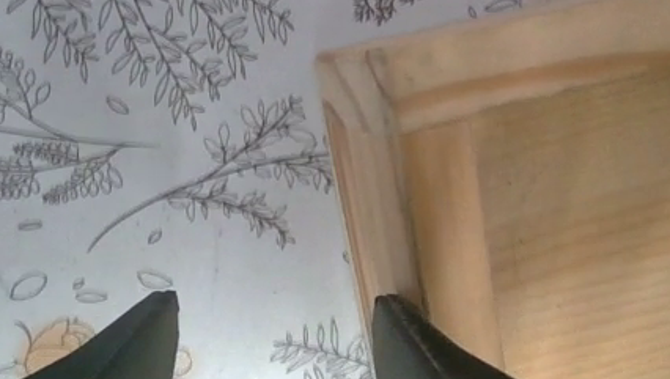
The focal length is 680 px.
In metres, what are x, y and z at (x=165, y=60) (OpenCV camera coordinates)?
(-0.041, -0.031, 0.161)

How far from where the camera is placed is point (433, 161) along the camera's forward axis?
177mm

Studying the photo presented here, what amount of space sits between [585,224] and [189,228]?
0.366ft

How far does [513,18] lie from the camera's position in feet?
0.59

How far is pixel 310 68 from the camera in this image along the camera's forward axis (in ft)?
0.56

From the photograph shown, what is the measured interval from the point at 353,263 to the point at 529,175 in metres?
0.05

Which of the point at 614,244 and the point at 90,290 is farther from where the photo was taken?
the point at 614,244

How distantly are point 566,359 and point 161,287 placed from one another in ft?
0.40

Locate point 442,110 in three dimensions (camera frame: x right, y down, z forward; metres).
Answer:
(0.027, -0.020, 0.175)

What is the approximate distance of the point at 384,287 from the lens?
18.0cm

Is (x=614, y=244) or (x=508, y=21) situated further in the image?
(x=614, y=244)

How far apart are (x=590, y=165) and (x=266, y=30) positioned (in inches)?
3.86

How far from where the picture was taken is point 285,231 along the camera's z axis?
176 mm

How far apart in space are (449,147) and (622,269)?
7.0 centimetres

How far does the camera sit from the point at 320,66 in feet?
0.56

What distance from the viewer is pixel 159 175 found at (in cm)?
16.5

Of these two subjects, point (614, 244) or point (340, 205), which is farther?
point (614, 244)

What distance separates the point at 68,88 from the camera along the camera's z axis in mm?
156

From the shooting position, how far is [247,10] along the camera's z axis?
16.3 centimetres

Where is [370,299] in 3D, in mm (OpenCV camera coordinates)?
(9, 30, 186)

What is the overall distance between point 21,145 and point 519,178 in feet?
0.42
